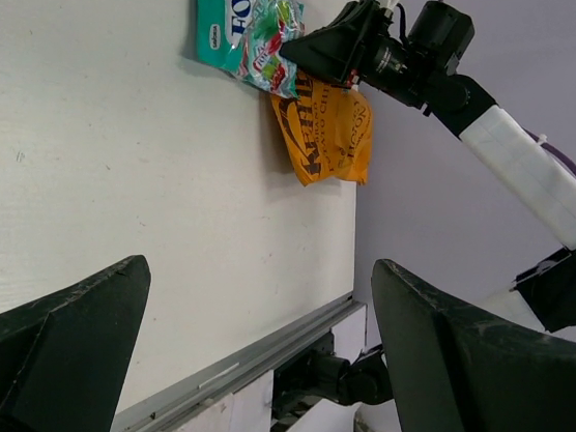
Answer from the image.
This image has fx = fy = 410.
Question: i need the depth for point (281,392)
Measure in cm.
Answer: Its depth is about 56.5 cm.

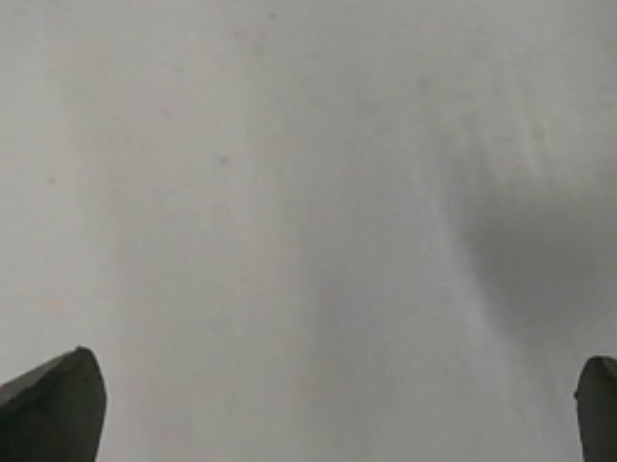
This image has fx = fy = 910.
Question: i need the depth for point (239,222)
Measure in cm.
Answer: Its depth is about 25.0 cm.

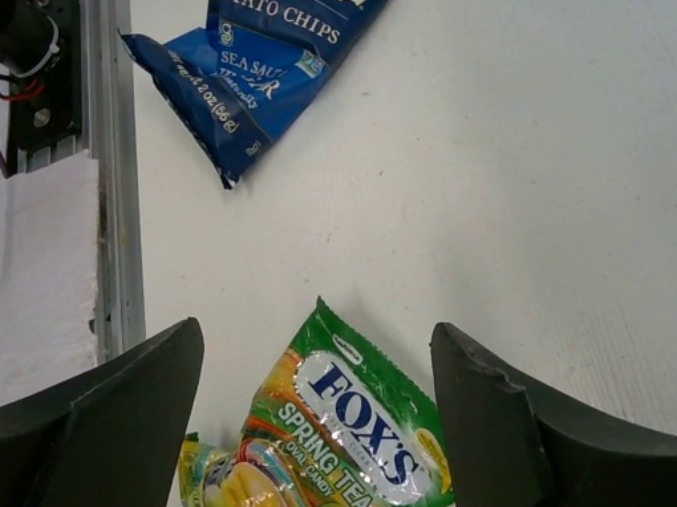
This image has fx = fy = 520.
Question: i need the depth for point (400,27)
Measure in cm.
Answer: Its depth is about 39.5 cm.

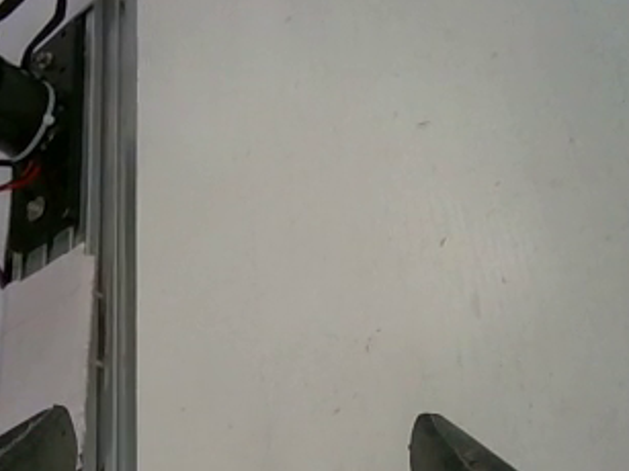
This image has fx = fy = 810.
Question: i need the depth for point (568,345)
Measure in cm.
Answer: Its depth is about 31.0 cm.

